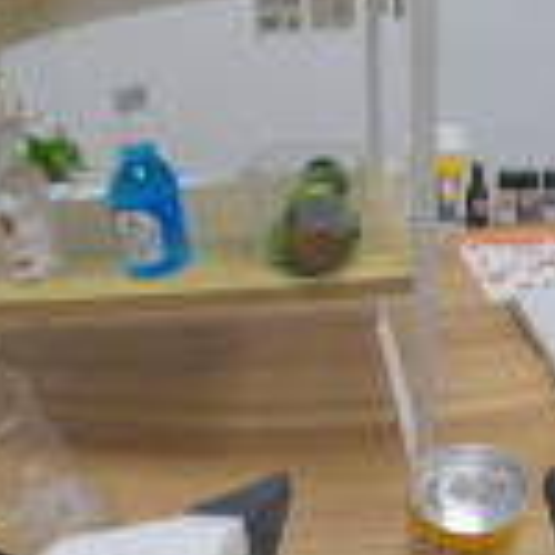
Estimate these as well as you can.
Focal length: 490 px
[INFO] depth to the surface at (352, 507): 290mm
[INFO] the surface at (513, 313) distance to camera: 452mm
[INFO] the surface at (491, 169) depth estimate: 1986mm
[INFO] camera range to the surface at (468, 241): 636mm
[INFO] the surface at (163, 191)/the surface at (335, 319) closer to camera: the surface at (163, 191)
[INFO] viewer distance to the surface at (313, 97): 1920mm
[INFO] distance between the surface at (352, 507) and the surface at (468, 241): 457mm
